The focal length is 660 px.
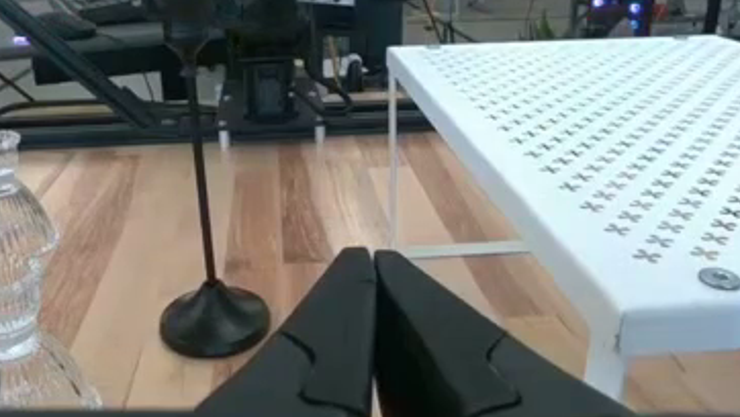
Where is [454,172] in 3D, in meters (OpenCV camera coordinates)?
(0.080, -0.035, 0.653)

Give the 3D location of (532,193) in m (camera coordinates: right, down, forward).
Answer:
(0.052, -0.005, 0.220)

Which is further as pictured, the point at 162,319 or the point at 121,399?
the point at 162,319

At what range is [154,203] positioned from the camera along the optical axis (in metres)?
0.582

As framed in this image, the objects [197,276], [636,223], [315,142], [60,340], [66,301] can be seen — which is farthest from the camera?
[315,142]

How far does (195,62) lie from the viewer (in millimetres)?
350

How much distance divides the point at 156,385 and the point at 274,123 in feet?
1.367

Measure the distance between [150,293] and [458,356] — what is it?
0.411m

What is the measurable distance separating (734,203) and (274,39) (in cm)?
56.8

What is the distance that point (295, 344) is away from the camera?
0.072 meters

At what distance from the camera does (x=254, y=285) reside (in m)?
0.459

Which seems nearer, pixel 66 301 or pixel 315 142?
pixel 66 301

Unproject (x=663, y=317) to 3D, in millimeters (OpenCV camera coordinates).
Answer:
(67, 25, 162)

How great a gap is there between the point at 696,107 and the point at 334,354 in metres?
0.297

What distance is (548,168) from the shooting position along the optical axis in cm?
24.2

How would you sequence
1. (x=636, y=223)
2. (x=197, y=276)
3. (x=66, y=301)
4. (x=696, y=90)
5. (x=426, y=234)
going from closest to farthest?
(x=636, y=223) < (x=696, y=90) < (x=66, y=301) < (x=197, y=276) < (x=426, y=234)

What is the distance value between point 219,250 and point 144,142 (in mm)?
281

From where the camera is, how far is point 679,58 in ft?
1.335

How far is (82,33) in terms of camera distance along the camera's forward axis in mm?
952

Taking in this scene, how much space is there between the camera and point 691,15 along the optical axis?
170.89 inches

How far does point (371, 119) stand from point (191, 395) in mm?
462

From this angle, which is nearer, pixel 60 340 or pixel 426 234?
pixel 60 340

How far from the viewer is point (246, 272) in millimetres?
476
